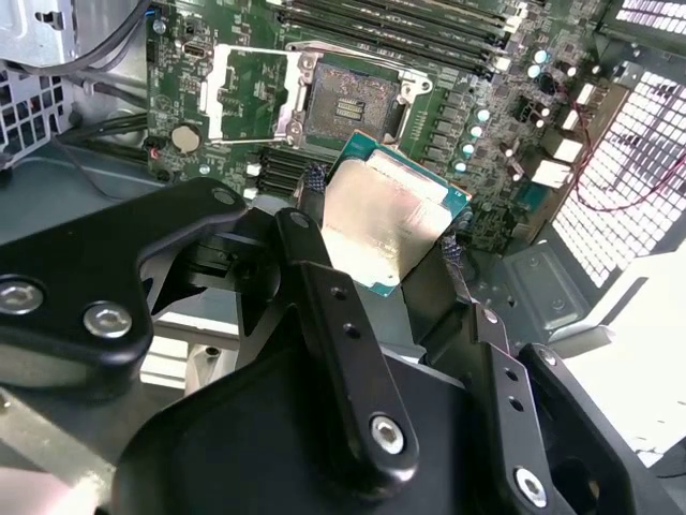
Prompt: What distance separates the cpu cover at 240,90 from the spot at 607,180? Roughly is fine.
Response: 25 centimeters

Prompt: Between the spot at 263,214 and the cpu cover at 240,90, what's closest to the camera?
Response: the spot at 263,214

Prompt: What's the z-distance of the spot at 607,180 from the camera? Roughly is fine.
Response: 26 centimeters

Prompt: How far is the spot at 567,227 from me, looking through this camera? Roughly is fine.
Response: 29 centimeters

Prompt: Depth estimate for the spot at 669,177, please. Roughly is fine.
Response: 22 centimeters

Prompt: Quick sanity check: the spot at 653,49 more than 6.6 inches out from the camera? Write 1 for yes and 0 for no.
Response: 1

